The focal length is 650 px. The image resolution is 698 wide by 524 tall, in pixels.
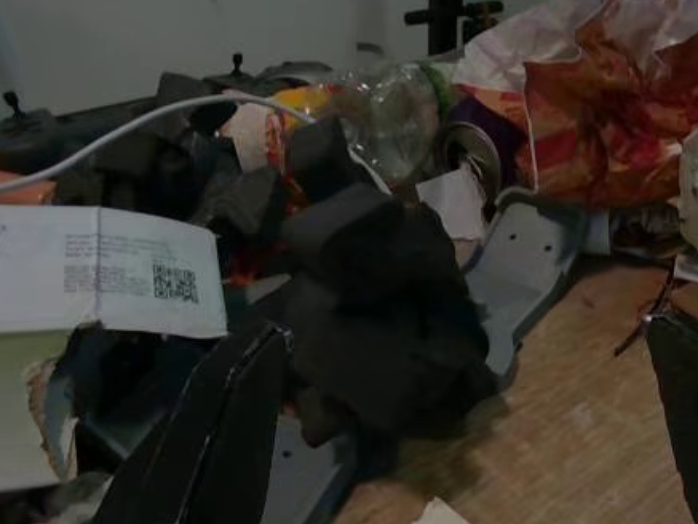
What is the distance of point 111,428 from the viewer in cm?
22.4

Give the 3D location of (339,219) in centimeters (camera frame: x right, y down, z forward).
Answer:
(-0.2, -1.3, 20.4)

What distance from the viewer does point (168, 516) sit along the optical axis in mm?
67

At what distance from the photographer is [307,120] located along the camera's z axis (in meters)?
0.31

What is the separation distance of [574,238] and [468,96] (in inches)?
3.61

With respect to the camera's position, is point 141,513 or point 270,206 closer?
point 141,513

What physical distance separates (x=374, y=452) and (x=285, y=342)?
0.13 m

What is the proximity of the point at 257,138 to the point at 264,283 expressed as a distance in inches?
3.50

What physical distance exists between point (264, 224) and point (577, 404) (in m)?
0.14

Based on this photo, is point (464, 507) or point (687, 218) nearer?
point (464, 507)

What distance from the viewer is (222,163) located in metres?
0.30

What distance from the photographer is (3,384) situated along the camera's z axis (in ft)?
0.63

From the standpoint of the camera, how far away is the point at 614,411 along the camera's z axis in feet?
0.76

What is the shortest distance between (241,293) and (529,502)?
0.482ft

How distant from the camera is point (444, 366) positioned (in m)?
0.20

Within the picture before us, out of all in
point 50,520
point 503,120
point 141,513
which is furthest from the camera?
point 503,120

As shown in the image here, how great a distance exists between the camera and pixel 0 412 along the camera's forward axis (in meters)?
0.19

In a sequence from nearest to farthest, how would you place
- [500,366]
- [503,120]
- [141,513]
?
[141,513] < [500,366] < [503,120]

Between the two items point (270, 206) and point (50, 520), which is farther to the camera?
point (270, 206)

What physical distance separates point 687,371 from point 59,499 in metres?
0.18

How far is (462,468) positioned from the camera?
0.22 metres

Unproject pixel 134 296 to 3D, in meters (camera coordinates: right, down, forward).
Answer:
(-0.072, 0.011, 0.226)

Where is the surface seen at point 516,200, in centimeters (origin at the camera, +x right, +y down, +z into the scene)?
(8.5, -3.1, 31.9)
